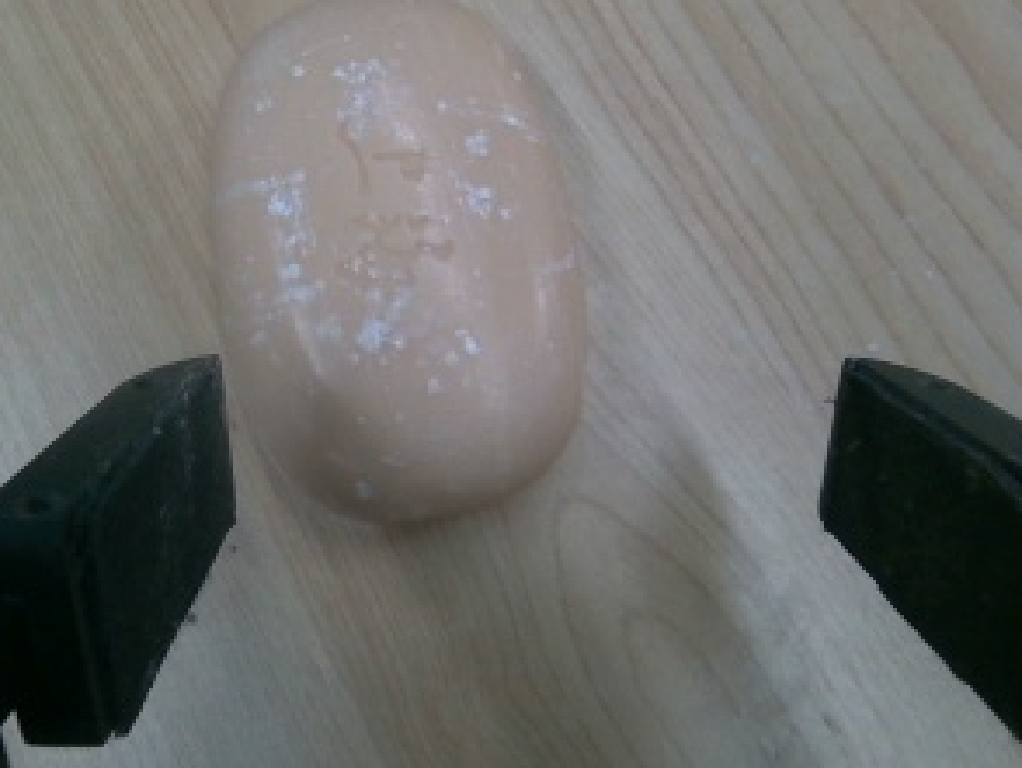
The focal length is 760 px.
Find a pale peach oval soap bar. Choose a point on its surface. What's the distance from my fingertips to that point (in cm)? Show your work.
Where the fingertips would meet: at (527, 401), depth ~ 11.2 cm
Pale peach oval soap bar: at (401, 276), depth ~ 11.0 cm
Forward = object depth - fingertip depth = 11.0 - 11.2 = -0.2 cm
Right of the fingertips ~ -1.9 cm
Down from the fingertips ~ -1.8 cm
Distance = sqrt(forward**2 + right**2 + down**2) = sqrt((-0.2)**2 + (-1.9)**2 + (-1.8)**2) = 2.6 cm
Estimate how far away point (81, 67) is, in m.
0.151
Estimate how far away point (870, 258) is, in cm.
13.9
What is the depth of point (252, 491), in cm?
13.1
